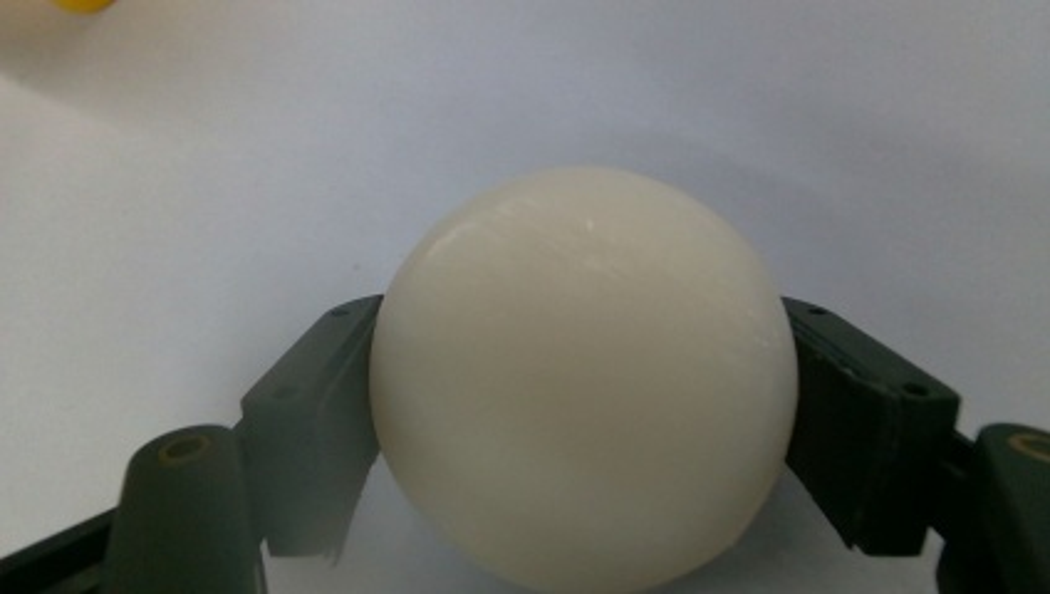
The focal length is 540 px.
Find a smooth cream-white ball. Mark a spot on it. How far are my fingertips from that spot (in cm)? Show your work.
Where the fingertips would meet: pixel (566, 328), depth ≈ 11.2 cm
Smooth cream-white ball: pixel (585, 350), depth ≈ 7.3 cm
Forward = object depth - fingertip depth = 7.3 - 11.2 = -3.9 cm
Right of the fingertips ≈ 0.0 cm
Down from the fingertips ≈ 0.1 cm
Total distance = √(forward² + right² + down²) = √((-3.9)² + 0.0² + 0.1²) = 3.9 cm
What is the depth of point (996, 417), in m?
0.105
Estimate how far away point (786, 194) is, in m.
0.114
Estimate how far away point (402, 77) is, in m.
0.129
